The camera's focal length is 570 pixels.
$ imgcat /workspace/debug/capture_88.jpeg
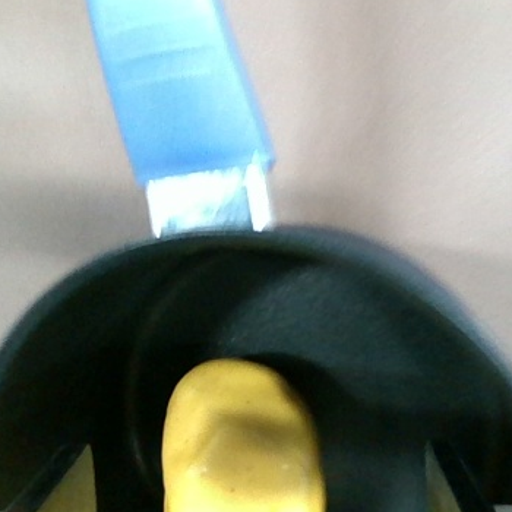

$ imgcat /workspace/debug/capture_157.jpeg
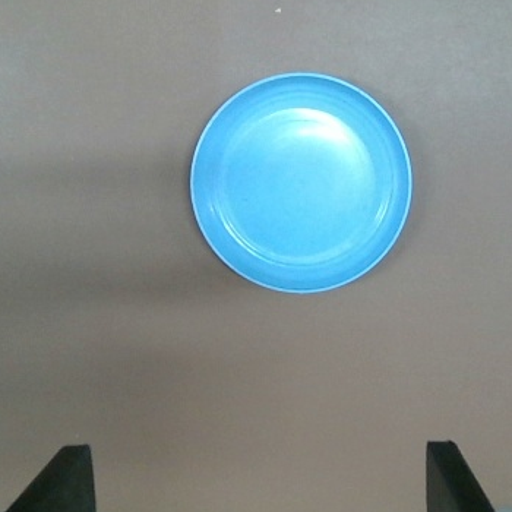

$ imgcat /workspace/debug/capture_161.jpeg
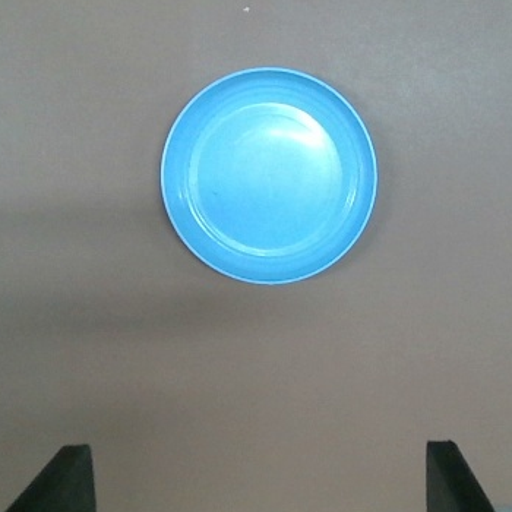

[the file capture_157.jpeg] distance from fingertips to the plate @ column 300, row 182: 37.3 centimeters
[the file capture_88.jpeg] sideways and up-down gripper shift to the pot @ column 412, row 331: 5.5 centimeters right / 2.2 centimeters up
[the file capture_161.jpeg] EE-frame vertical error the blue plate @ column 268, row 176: 8.2 centimeters up
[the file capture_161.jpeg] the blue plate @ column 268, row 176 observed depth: 53.0 centimeters
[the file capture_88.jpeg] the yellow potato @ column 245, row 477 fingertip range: 1.9 centimeters
